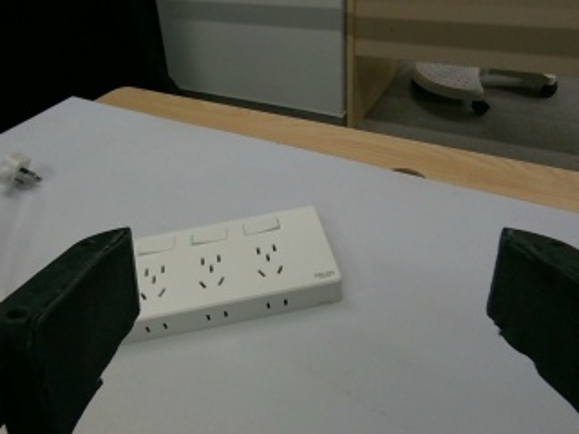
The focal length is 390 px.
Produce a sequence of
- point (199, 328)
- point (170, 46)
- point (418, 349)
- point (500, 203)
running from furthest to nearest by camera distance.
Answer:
point (170, 46)
point (500, 203)
point (199, 328)
point (418, 349)

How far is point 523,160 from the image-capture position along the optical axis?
145.5 centimetres

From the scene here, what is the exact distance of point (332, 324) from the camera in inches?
11.05

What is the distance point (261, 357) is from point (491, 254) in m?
0.198

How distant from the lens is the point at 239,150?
1.528ft

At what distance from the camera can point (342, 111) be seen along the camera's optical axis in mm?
1637

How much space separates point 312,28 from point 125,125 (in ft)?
3.698

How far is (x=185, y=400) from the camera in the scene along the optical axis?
0.809 feet

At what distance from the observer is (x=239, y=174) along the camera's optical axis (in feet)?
1.409

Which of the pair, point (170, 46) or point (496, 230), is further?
point (170, 46)

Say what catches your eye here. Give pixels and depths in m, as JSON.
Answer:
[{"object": "power strip", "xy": [232, 266], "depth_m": 0.296}]

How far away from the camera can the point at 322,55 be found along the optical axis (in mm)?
1509

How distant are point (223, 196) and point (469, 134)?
1475 mm

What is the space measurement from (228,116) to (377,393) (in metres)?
0.446

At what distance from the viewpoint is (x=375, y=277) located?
309 mm

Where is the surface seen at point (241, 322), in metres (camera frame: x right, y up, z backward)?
(-0.035, -0.077, -0.287)

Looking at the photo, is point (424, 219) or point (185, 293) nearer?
point (185, 293)

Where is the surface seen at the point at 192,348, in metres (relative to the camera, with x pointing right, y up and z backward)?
(-0.068, -0.092, -0.275)
